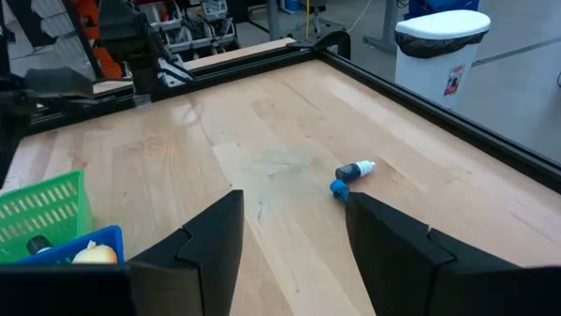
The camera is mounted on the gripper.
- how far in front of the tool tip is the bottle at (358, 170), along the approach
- 22.1 cm
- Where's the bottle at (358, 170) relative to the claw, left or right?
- right
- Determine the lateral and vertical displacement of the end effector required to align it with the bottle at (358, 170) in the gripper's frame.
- 9.5 cm to the right and 8.8 cm down
